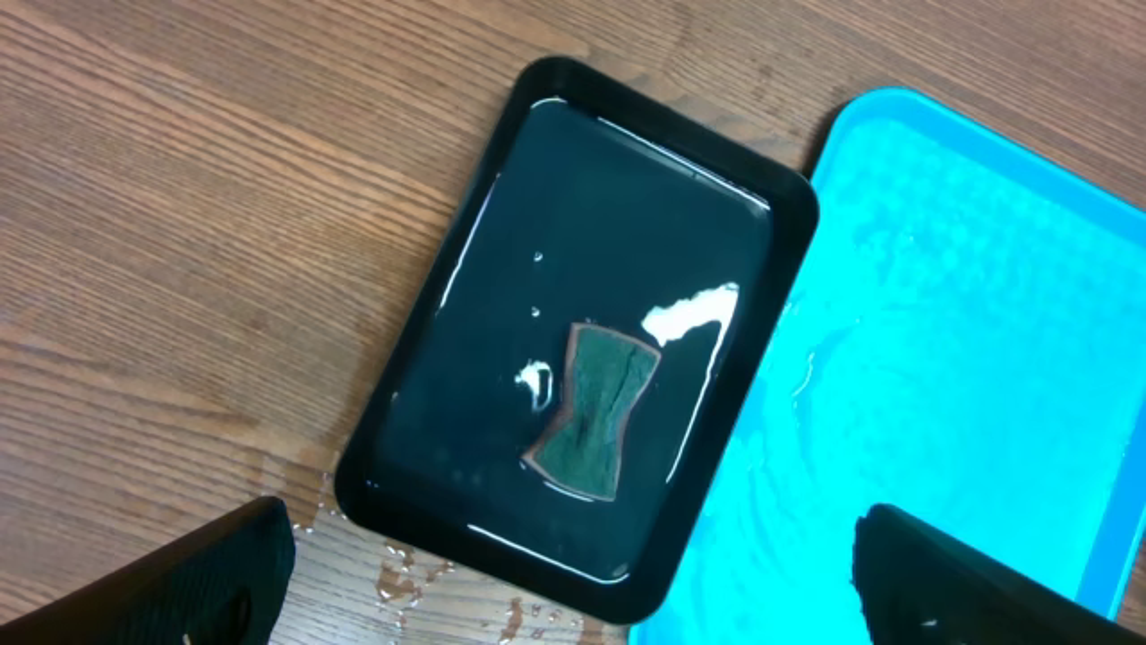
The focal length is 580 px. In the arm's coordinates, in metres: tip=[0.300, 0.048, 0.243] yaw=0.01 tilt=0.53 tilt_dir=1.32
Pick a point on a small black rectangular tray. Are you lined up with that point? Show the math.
Small black rectangular tray: at (534, 448)
Spot straight below the gripper: (510, 402)
Error right in the picture ≈ 0.013 m
Error up in the picture ≈ -0.025 m
Picture right, in the arm's axes = (cos(yaw), sin(yaw)) = (cos(0.01), sin(0.01)) = (1.000, 0.010)
Picture up, in the arm's axes = (-sin(yaw), cos(yaw)) = (-0.010, 1.000)
Move = error right * picture right + error up * picture up = 0.013 * (1.000, 0.010) + (-0.025) * (-0.010, 1.000) = (0.013, -0.025) m
Goal = tip + move = (0.300, 0.048) + (0.013, -0.025) = (0.313, 0.023) m
Distance to move = sqrt(0.013^2 + (-0.025)^2) = 0.028 m
Lined up (within 0.02 m)? 0.028 >= 0.02, so no
